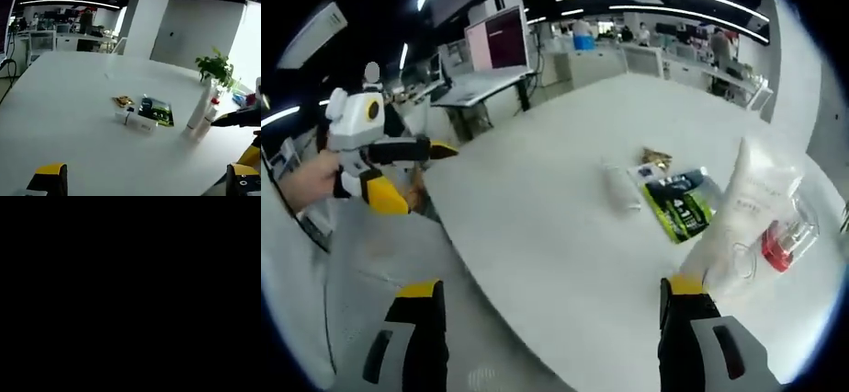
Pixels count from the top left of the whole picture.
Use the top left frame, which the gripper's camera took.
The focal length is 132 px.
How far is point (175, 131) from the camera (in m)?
0.392
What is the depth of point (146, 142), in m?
0.320
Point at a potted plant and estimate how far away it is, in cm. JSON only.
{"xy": [216, 66], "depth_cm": 95.5}
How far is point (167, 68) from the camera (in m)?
1.211
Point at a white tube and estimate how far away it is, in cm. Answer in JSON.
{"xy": [198, 110], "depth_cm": 34.3}
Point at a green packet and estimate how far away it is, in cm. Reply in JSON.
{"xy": [156, 111], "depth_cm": 45.6}
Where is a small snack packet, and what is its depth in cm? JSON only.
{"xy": [122, 101], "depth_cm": 45.0}
